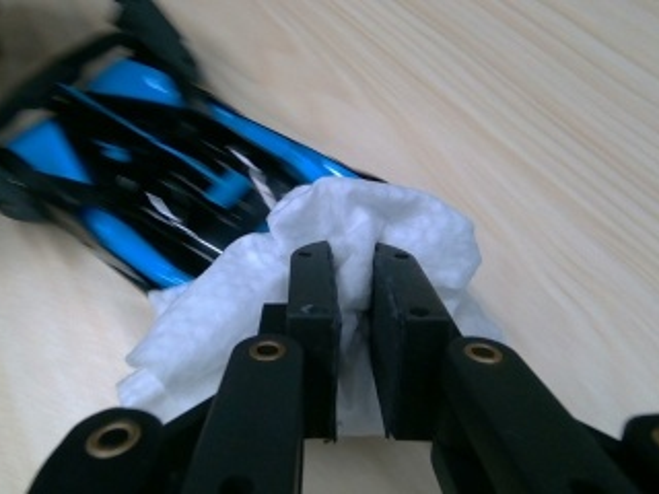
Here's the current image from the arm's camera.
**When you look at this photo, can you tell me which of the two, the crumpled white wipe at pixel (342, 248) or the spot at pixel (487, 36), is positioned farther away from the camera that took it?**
Looks like the spot at pixel (487, 36).

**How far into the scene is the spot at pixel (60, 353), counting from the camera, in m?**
0.13 m or so.

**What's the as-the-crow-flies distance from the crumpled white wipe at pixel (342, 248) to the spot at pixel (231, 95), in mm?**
It's about 121 mm.

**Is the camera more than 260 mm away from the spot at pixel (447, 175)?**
No.

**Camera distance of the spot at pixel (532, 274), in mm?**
About 146 mm from the camera.

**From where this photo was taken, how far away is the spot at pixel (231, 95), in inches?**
Around 7 in.

